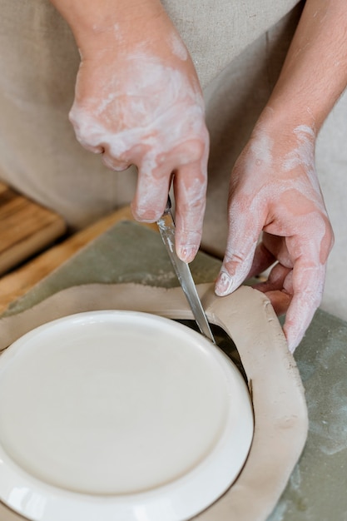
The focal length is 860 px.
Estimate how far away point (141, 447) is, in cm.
55.4
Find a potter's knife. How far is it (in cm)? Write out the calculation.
Location: (183, 272)
Edges: (168, 199), (213, 342)
Apparent span = √((213 - 168)² + (342 - 199)²) = 150 px
Real span ≈ 11.0 cm
Depth = focal length · real span / apparent span = 860 · 11.0 / 150 = 63.1 cm
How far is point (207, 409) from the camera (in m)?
0.58
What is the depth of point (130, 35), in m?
0.55
